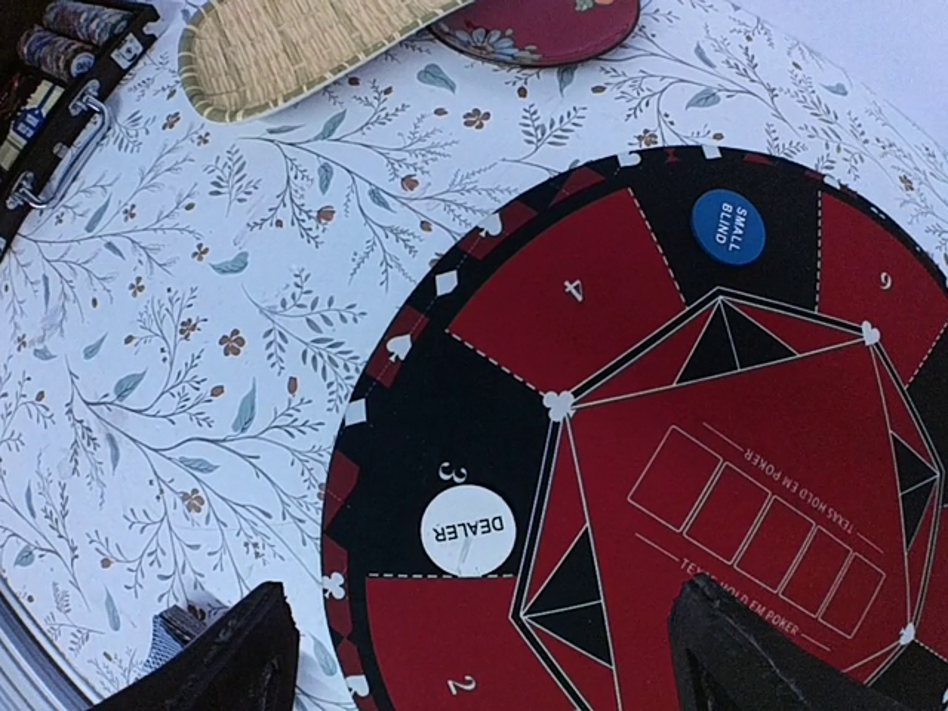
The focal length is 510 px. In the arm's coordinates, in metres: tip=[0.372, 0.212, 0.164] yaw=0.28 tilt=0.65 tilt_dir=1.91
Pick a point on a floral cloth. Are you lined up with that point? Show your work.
Floral cloth: pixel (199, 304)
Spot straight below the gripper: (496, 522)
Error right in the image ≈ -0.177 m
Error up in the image ≈ 0.123 m
Image right, in the arm's axes = (cos(yaw), sin(yaw)) = (cos(0.28), sin(0.28)) = (0.961, 0.276)
Image up, in the arm's axes = (-sin(yaw), cos(yaw)) = (-0.276, 0.961)
Move = error right × image right + error up × image up = -0.177 × (0.961, 0.276) + 0.123 × (-0.276, 0.961) = (-0.204, 0.069) m
Target = tip + move = (0.372, 0.212) + (-0.204, 0.069) = (0.168, 0.281) m
Length of the move = √((-0.204)² + 0.069²) = 0.215 m
Lined up (within 0.02 m)? 0.215 ≥ 0.02, so no
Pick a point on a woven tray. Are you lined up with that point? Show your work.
Woven tray: pixel (252, 55)
Spot straight below the gripper: (496, 522)
Error right in the image ≈ -0.169 m
Error up in the image ≈ 0.315 m
Image right, in the arm's axes = (cos(yaw), sin(yaw)) = (cos(0.28), sin(0.28)) = (0.961, 0.276)
Image up, in the arm's axes = (-sin(yaw), cos(yaw)) = (-0.276, 0.961)
Move = error right × image right + error up × image up = -0.169 × (0.961, 0.276) + 0.315 × (-0.276, 0.961) = (-0.249, 0.256) m
Target = tip + move = (0.372, 0.212) + (-0.249, 0.256) = (0.123, 0.468) m
Length of the move = √((-0.249)² + 0.256²) = 0.357 m
Lined up (within 0.02 m)? 0.357 ≥ 0.02, so no
